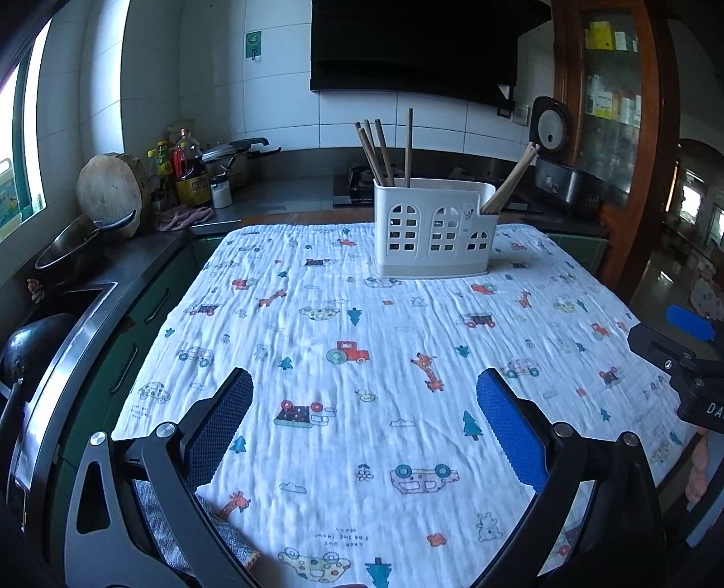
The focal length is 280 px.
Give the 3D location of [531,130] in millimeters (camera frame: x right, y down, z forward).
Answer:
(735, -715, 920)

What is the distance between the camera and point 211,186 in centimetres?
75.2

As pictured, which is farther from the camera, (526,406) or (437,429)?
(437,429)

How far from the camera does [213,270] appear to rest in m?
0.45

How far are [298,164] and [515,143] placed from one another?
3.456 feet

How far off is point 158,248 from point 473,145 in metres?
1.31

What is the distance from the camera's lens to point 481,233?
0.40 meters

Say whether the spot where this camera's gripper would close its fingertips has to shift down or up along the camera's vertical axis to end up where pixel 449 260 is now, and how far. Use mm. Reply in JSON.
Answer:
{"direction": "up", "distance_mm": 84}

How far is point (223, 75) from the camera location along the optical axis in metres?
0.81

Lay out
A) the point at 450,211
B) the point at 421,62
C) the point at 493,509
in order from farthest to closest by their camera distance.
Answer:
the point at 421,62, the point at 450,211, the point at 493,509

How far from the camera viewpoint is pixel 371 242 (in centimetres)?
53.0

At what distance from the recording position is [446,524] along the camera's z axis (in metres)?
0.15

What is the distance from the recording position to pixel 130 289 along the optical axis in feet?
1.43

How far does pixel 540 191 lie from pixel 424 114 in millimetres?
603

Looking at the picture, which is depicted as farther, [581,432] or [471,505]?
[581,432]

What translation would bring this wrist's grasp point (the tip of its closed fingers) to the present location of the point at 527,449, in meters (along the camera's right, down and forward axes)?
(0.049, 0.013, -0.067)

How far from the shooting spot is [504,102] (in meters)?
0.93

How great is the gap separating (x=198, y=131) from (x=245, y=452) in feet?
4.28

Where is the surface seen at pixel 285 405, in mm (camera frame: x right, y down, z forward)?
(-76, 107, 242)

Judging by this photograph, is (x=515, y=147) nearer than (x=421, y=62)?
No

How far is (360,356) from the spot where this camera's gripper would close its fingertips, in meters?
0.17

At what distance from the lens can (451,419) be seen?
9.08 inches

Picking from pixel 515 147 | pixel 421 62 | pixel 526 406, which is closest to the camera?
pixel 526 406

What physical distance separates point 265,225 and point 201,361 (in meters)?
0.42

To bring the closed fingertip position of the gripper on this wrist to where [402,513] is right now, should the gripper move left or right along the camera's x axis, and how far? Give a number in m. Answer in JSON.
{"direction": "right", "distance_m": 0.028}

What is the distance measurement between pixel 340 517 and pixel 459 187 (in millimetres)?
451

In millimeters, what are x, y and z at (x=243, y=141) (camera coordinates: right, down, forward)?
(-457, -564, 863)
